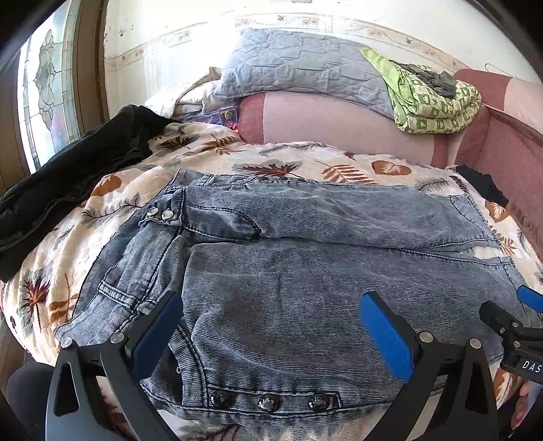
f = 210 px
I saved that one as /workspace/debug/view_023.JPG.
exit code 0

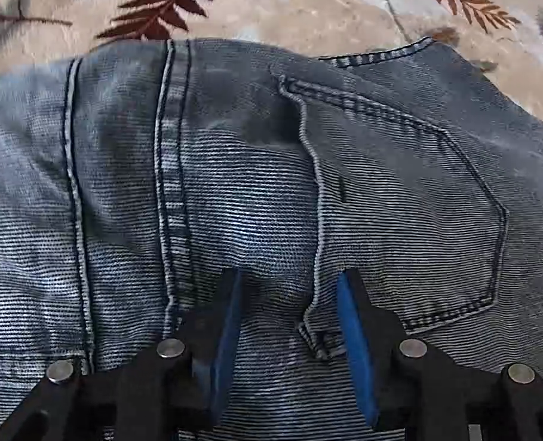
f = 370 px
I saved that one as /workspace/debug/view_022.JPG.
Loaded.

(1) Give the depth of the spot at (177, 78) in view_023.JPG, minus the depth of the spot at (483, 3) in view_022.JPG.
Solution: 81.4 centimeters
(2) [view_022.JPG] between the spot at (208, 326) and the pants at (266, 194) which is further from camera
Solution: the pants at (266, 194)
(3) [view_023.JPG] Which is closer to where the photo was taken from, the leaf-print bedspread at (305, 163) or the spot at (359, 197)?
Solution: the spot at (359, 197)
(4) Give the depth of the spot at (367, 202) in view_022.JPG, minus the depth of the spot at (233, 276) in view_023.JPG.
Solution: -4.5 centimeters
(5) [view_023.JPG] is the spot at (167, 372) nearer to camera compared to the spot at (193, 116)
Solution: yes
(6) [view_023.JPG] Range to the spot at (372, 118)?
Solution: around 52.6 centimeters
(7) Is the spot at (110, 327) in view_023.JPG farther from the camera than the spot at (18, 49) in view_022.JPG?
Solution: no
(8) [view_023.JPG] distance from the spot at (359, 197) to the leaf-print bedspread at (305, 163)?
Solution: around 16.8 centimeters
